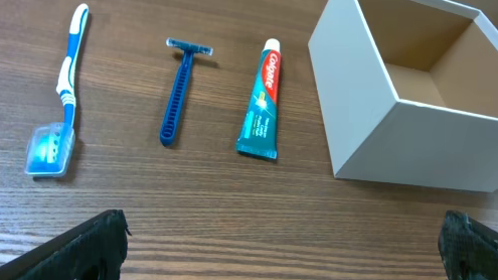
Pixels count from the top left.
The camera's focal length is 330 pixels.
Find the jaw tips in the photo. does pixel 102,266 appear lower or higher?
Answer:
Lower
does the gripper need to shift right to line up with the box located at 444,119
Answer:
Yes
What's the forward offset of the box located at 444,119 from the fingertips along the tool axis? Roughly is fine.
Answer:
13 centimeters
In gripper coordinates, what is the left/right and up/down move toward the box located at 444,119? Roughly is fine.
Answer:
11 centimeters to the right / 4 centimeters down
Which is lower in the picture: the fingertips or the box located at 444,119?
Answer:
The fingertips
